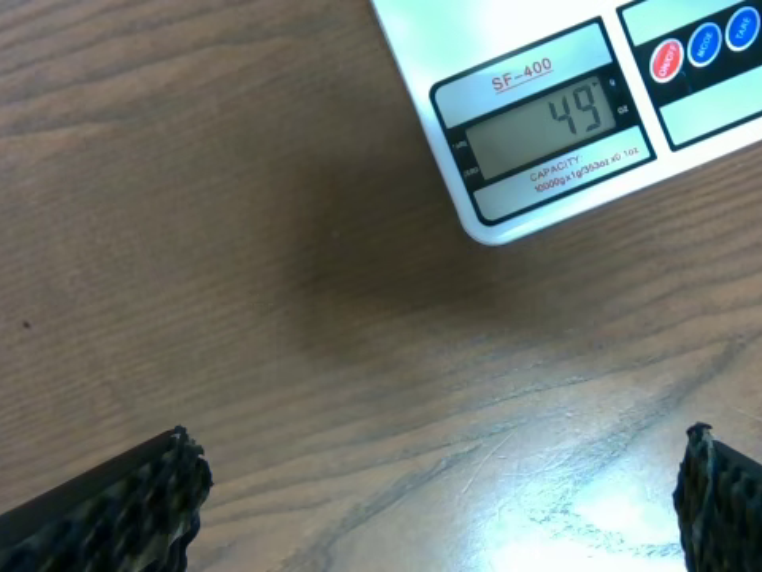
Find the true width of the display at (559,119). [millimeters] 21mm.
